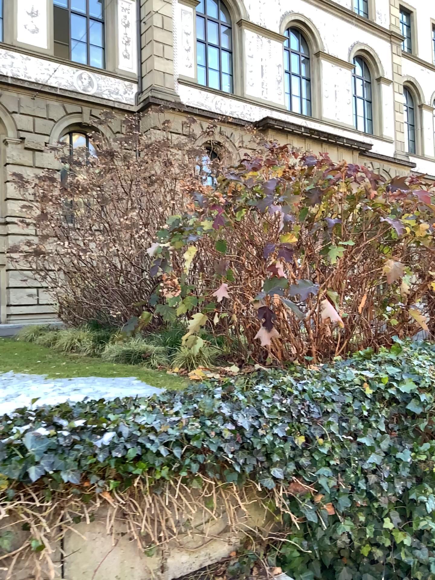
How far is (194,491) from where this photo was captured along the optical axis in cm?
181

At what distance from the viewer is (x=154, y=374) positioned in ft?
13.5

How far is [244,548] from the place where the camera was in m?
1.94

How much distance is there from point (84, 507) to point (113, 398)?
26.8 inches

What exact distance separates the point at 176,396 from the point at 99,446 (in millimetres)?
648

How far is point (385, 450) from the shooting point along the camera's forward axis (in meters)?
2.22

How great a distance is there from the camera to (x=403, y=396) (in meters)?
2.50

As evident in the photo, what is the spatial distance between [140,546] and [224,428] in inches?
19.9

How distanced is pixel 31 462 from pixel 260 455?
88cm

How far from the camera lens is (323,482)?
1982 mm

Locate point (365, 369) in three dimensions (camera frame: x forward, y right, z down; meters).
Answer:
(2.62, 0.81, 0.47)

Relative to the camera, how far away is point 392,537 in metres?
2.14

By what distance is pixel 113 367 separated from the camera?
181 inches

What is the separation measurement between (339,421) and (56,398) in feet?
4.33

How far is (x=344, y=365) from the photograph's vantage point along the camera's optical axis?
2721 mm

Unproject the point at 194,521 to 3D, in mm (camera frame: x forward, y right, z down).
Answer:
(1827, -82, 902)

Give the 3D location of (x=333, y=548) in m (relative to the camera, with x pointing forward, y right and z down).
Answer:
(2.03, 0.49, 1.12)
